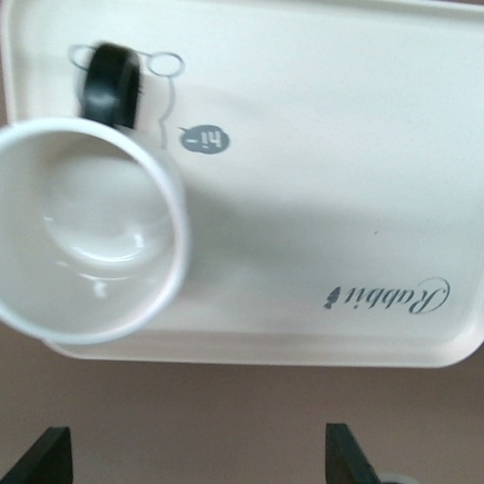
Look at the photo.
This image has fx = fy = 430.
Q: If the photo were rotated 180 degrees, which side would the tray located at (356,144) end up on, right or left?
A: left
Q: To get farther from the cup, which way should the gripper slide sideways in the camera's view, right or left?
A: right
